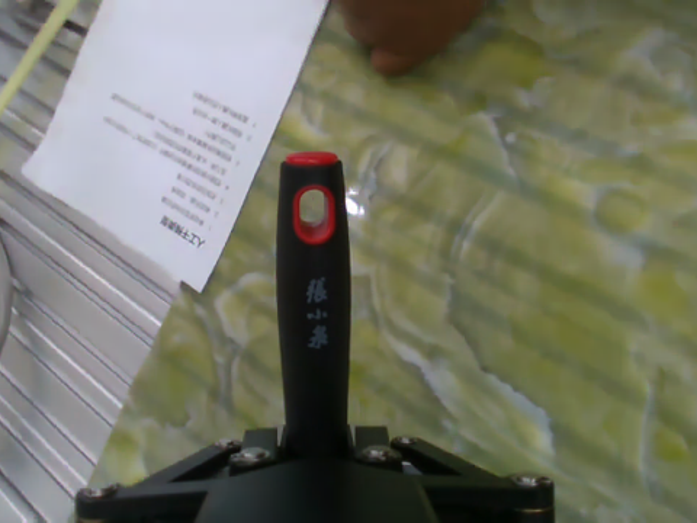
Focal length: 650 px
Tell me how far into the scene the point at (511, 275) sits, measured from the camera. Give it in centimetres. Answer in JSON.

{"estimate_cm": 41.5}

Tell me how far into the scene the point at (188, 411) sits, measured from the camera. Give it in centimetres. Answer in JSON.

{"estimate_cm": 51.6}

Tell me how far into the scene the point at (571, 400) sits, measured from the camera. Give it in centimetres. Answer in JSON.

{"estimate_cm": 39.5}

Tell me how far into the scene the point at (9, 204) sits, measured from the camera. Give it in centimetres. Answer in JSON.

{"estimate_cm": 62.3}

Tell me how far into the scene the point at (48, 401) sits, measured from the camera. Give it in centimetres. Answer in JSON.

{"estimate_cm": 58.4}

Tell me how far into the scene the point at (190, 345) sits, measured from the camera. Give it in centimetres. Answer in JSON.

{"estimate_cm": 52.0}

